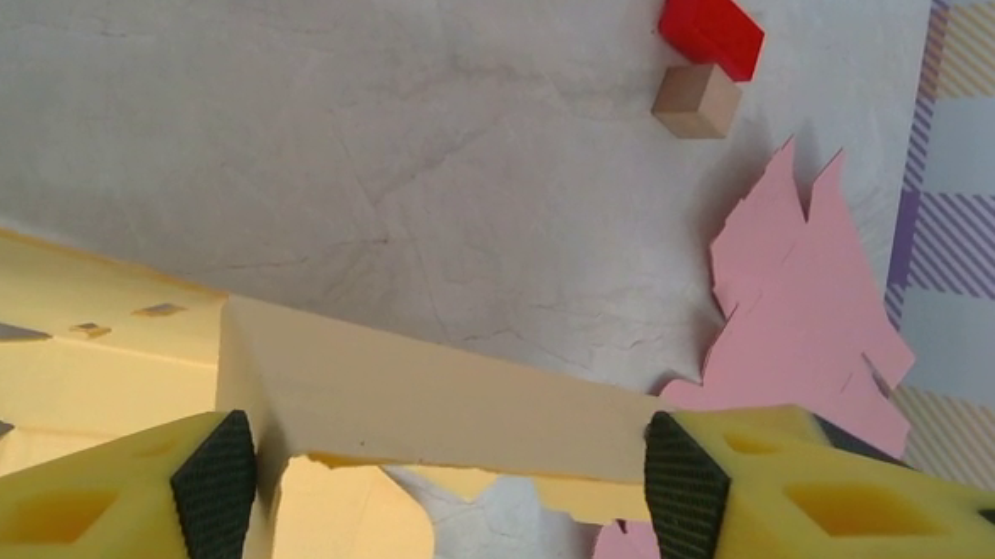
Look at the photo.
To line up sideways with the red block near (702,22), should the gripper move to the left or to the right?
Options: left | right
Answer:
right
Could the fingertips reach the small wooden cube near (699,99) only by traveling more than 42 centimeters in a straight line?
Options: Yes | No
Answer:
No
Is advancing the gripper 50 centimeters enough to take its fingertips past the red block near (702,22)?
Options: No | Yes
Answer:
Yes
